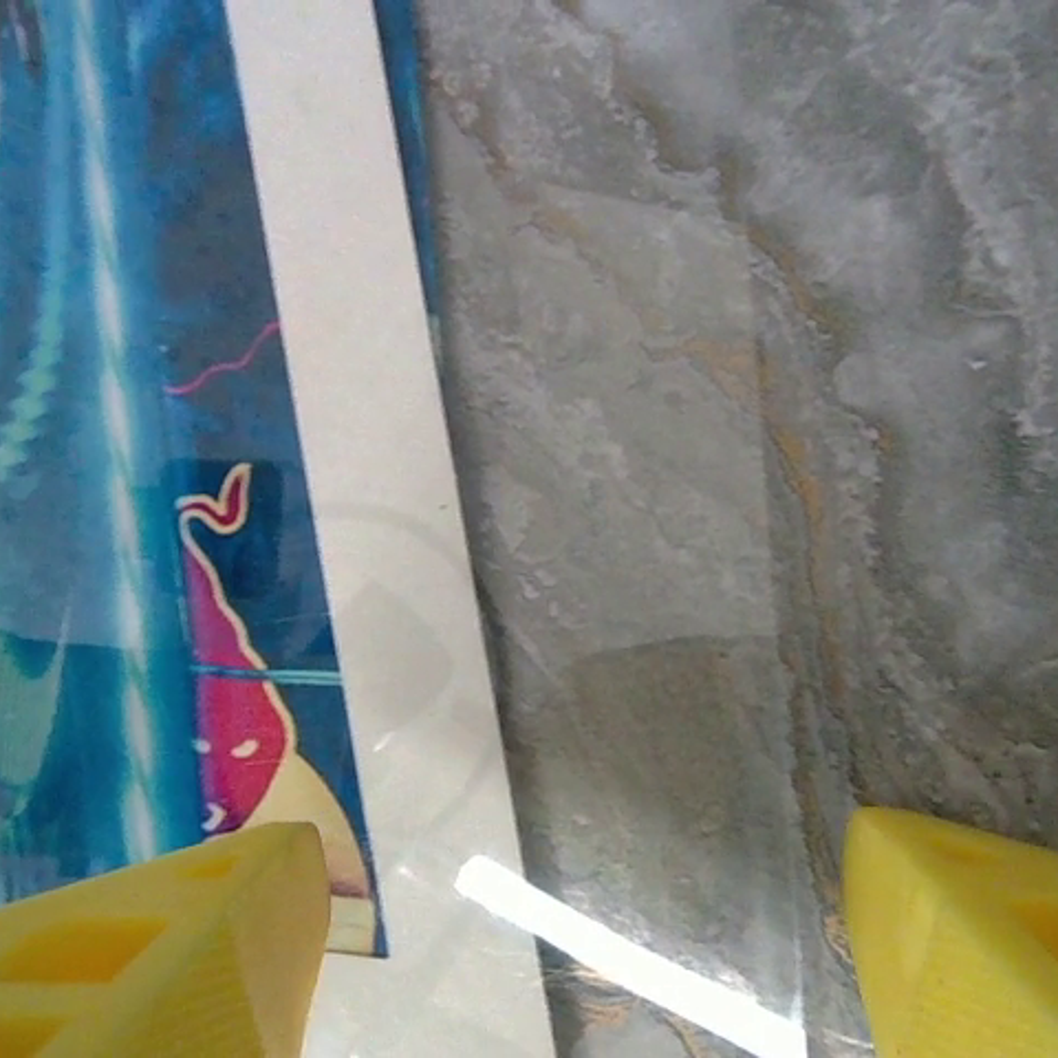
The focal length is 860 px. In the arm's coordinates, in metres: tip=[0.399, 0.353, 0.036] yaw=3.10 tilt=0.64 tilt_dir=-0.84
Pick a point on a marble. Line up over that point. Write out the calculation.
Marble: at (862, 309)
Going straight down, the gripper lands at: (637, 815)
Gap right in the image ≈ 0.028 m
Gap up in the image ≈ 0.058 m
Image right, in the arm's axes = (cos(yaw), sin(yaw)) = (cos(3.10), sin(3.10)) = (-0.999, 0.042)
Image up, in the arm's axes = (-sin(yaw), cos(yaw)) = (-0.042, -0.999)
Move = gap right × image right + gap up × image up = 0.028 × (-0.999, 0.042) + 0.058 × (-0.042, -0.999) = (-0.030, -0.057) m
New position = tip + move = (0.399, 0.353) + (-0.030, -0.057) = (0.369, 0.296) m
Distance to move = √((-0.030)² + (-0.057)²) = 0.064 m
Lined up before moving (within 0.02 m)? 0.064 ≥ 0.02, so no
